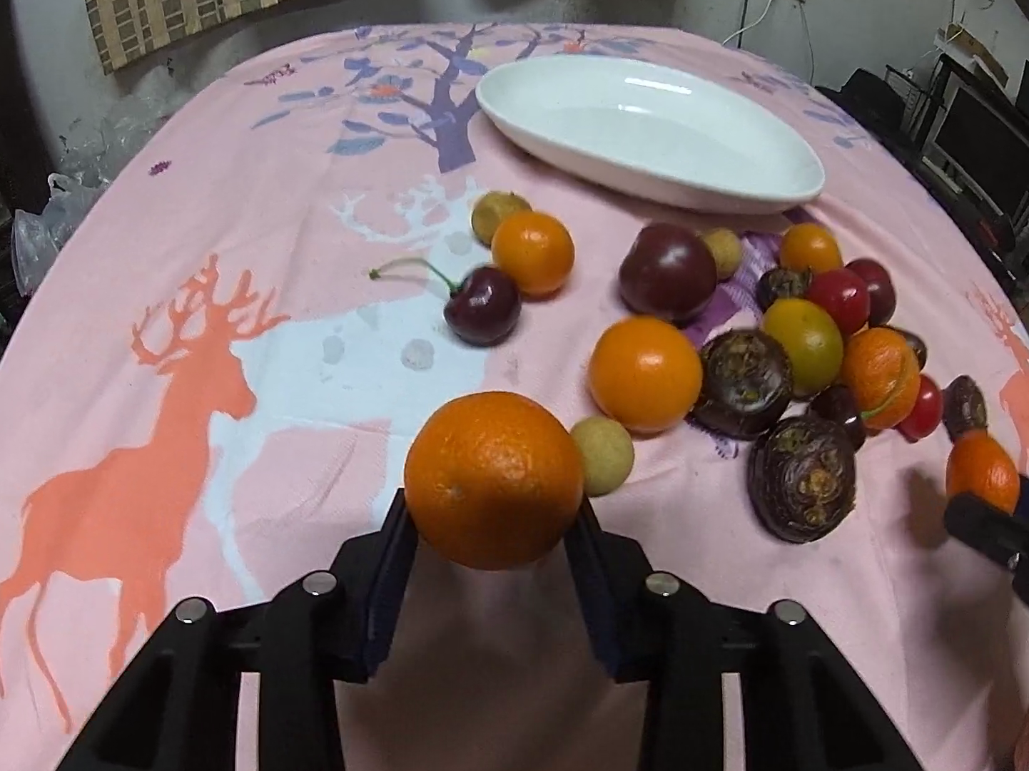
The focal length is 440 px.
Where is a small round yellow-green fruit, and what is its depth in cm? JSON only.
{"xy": [604, 443], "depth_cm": 12.8}
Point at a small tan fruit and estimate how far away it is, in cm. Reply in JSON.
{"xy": [727, 250], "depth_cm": 17.7}
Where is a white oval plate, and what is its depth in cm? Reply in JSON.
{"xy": [659, 134], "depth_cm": 27.0}
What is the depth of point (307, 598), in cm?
7.2
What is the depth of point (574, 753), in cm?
9.2
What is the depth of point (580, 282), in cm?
18.7
